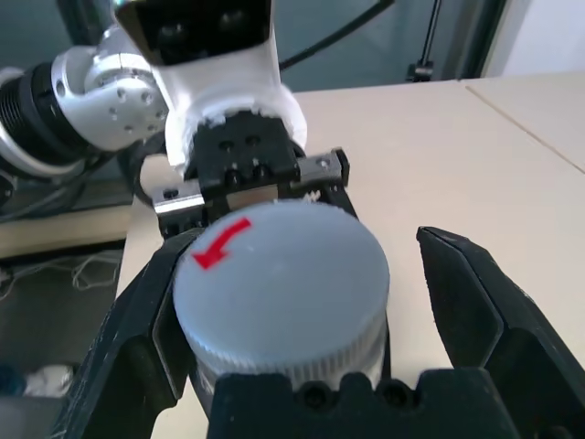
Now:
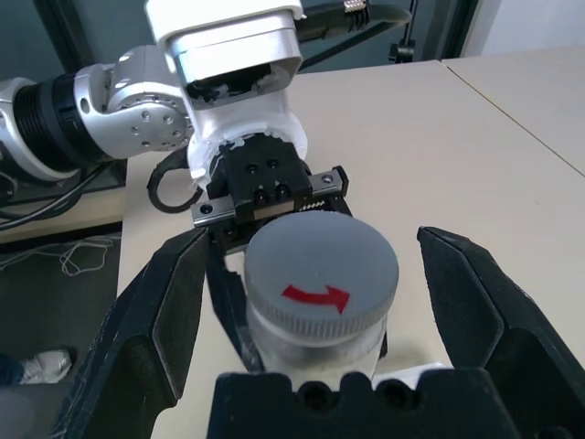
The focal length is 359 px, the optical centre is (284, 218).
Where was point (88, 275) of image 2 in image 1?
[97, 290]
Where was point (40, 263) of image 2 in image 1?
[52, 276]
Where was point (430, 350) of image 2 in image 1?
hidden
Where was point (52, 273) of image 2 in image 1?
[63, 286]
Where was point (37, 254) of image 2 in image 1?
[50, 267]
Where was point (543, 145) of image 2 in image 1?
[570, 165]
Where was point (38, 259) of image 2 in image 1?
[51, 272]
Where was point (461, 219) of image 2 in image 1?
[480, 240]
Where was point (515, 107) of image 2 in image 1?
[539, 126]
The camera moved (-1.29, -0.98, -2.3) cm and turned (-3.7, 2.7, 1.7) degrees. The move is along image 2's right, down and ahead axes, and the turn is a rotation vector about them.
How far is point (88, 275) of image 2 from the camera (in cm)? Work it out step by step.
Match in image 1: (97, 290)
Lens distortion: small
Without the rotation = (97, 290) rotated by (3.7, -2.7, -1.7) degrees = (79, 274)
Parallax in x = 79 - 88 = -9 px, too small to triangulate
Depth ≈ 118.4 cm
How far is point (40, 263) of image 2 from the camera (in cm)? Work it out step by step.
Match in image 1: (52, 276)
Lens distortion: small
Without the rotation = (52, 276) rotated by (3.7, -2.7, -1.7) degrees = (31, 261)
Parallax in x = 31 - 40 = -9 px, too small to triangulate
Depth ≈ 121.8 cm
